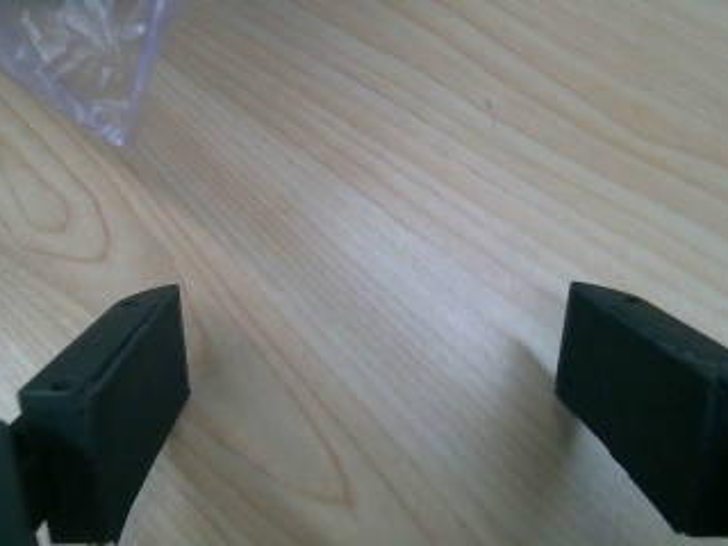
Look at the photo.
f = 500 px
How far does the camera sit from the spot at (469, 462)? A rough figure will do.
10 centimeters

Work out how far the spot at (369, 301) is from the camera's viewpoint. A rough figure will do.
11 centimeters

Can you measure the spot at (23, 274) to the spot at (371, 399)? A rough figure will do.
8 centimeters

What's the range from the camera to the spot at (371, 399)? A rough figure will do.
10 centimeters

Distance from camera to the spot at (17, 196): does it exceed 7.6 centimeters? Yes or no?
Yes

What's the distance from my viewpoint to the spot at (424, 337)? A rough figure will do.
11 centimeters

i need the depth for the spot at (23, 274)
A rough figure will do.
11 centimeters

